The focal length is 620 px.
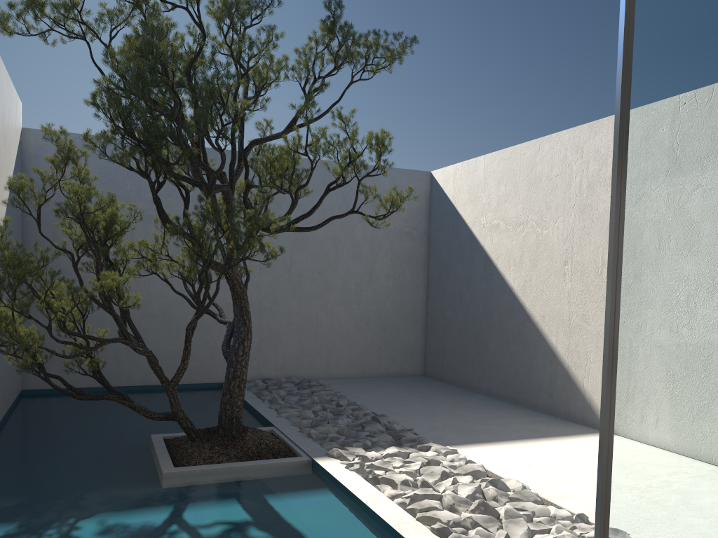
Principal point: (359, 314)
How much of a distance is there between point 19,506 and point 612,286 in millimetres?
3268

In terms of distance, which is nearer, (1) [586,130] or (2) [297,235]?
(1) [586,130]

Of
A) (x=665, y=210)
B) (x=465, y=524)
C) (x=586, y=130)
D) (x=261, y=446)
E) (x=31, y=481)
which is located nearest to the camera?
(x=665, y=210)

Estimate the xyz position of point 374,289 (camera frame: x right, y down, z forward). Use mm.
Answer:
(206, -318, 8108)

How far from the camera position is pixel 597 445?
16.2 feet

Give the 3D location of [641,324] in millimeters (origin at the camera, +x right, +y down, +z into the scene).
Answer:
(944, 36, 2070)

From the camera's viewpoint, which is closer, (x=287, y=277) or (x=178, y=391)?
(x=178, y=391)

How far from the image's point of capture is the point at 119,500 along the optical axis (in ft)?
11.7

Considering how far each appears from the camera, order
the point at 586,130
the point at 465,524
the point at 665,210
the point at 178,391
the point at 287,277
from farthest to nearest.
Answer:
the point at 287,277
the point at 178,391
the point at 586,130
the point at 465,524
the point at 665,210

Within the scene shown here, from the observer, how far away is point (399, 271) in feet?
27.0

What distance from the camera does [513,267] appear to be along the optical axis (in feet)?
21.8

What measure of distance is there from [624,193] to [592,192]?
153 inches

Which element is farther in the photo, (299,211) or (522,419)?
(299,211)

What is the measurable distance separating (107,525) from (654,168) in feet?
9.86

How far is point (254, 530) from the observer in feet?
10.5

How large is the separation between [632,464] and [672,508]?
0.27m

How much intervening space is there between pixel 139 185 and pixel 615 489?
621 cm

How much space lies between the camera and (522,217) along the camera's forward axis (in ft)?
21.4

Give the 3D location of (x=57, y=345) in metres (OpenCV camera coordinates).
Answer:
(-3.25, 0.34, 6.70)

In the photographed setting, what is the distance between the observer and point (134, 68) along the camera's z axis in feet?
10.1

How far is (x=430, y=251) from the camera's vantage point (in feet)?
27.3

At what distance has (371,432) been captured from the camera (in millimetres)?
5071

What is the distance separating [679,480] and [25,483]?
3.60m
